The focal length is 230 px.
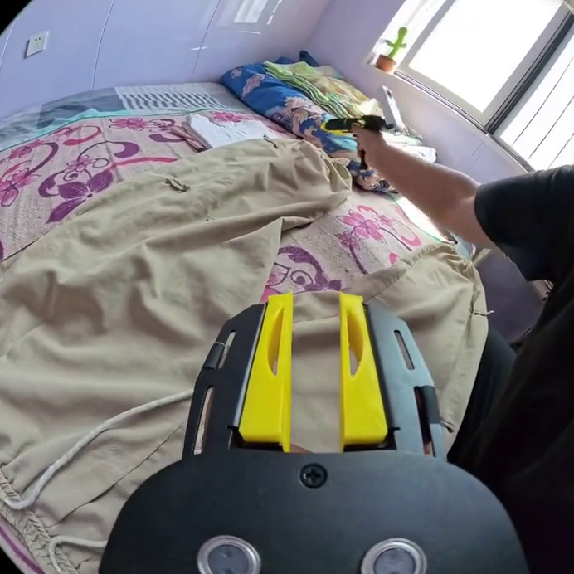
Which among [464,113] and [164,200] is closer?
[164,200]

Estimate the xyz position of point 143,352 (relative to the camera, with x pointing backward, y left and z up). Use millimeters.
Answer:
(-226, 160, -70)

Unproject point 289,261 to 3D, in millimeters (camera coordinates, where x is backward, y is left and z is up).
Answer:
(-408, -5, 44)

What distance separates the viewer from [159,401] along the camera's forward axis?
0.195 meters

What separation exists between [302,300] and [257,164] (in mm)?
363

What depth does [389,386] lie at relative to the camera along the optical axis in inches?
2.72

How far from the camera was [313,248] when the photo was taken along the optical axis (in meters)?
0.454

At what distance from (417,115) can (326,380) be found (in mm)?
1512

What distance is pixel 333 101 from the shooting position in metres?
0.840

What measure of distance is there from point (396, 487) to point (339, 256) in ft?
1.491

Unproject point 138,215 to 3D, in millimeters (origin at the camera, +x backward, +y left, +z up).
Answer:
(-341, 250, 119)

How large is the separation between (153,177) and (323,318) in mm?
426

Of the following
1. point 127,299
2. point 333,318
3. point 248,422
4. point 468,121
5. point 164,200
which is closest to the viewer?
point 248,422

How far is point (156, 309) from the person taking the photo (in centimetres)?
25.5

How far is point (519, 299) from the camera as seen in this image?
3.201 feet

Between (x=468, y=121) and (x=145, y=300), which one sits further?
(x=468, y=121)

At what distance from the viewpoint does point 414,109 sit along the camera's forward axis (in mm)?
998

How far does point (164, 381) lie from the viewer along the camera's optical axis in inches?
8.60

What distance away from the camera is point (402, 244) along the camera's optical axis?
628 millimetres

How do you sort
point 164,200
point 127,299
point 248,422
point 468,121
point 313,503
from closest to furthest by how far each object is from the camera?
point 313,503
point 248,422
point 127,299
point 164,200
point 468,121

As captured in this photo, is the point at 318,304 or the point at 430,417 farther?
the point at 318,304

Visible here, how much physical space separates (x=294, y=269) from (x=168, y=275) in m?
0.202

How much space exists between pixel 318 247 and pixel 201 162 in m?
0.329
